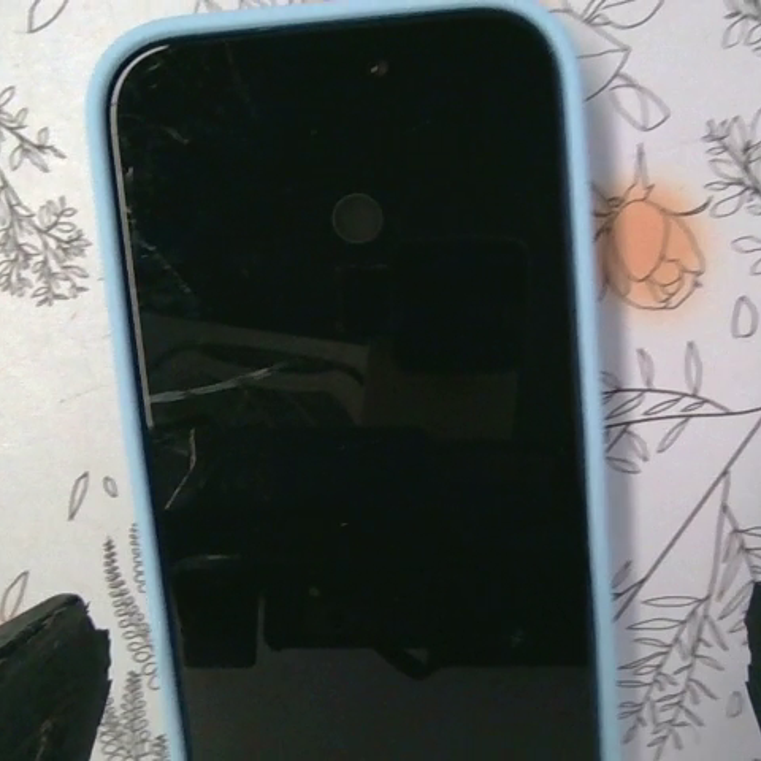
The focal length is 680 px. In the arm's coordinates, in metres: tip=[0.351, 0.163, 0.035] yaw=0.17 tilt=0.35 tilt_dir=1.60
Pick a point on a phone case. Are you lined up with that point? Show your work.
Phone case: at (582, 244)
Spot straight below the gripper: (424, 578)
Error right in the picture ≈ 0.026 m
Error up in the picture ≈ 0.054 m
Picture right, in the arm's axes = (cos(yaw), sin(yaw)) = (cos(0.17), sin(0.17)) = (0.986, 0.169)
Picture up, in the arm's axes = (-sin(yaw), cos(yaw)) = (-0.169, 0.986)
Move = error right · picture right + error up · picture up = 0.026 · (0.986, 0.169) + 0.054 · (-0.169, 0.986) = (0.017, 0.058) m
New position = tip + move = (0.351, 0.163) + (0.017, 0.058) = (0.368, 0.221) m
Length of the move = √(0.017² + 0.058²) = 0.060 m
Lined up (within 0.02 m)? 0.060 ≥ 0.02, so no
